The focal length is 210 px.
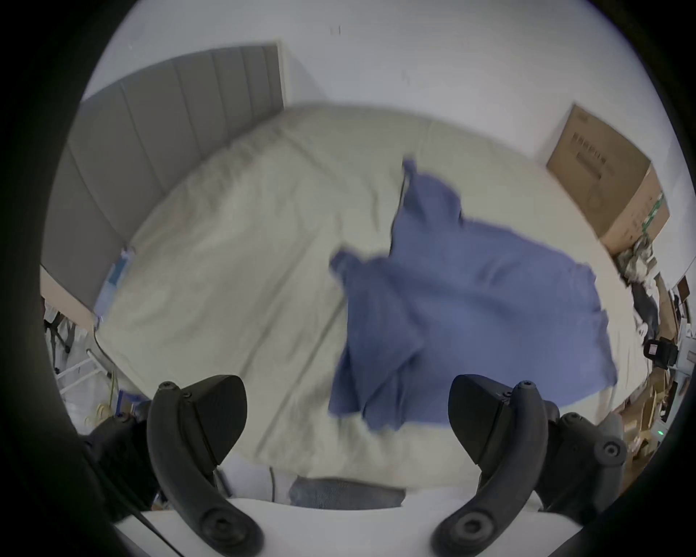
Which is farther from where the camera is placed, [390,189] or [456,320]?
[390,189]

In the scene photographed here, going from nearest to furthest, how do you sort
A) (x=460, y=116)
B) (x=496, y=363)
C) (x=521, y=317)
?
(x=496, y=363), (x=521, y=317), (x=460, y=116)

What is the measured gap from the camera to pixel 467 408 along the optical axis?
6.9 centimetres

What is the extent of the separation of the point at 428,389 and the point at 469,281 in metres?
0.154

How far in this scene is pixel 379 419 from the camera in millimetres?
162

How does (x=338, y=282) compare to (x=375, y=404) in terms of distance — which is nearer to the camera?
(x=375, y=404)

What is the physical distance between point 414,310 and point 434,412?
0.376ft

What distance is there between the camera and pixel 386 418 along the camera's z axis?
162 mm

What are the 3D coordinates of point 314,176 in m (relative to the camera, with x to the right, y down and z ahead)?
(-0.064, -0.194, 0.355)

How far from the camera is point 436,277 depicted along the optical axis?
0.246m

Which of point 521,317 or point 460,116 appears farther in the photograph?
point 460,116

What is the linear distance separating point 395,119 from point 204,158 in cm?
67.2

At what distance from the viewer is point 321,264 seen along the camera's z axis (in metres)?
0.253

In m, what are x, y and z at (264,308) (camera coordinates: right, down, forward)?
(-0.096, 0.033, 0.219)

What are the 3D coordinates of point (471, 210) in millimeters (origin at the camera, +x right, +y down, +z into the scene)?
(233, -129, 330)

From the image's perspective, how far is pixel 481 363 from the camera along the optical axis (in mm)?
193

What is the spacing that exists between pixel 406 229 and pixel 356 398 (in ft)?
0.763

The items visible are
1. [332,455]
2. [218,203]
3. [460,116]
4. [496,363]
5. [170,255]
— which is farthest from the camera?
[460,116]

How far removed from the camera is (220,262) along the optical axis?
0.250 meters

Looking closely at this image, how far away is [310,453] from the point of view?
0.472 ft

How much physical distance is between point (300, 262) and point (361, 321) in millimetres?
107

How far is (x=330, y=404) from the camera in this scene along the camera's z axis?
170 mm

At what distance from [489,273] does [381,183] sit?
241 mm
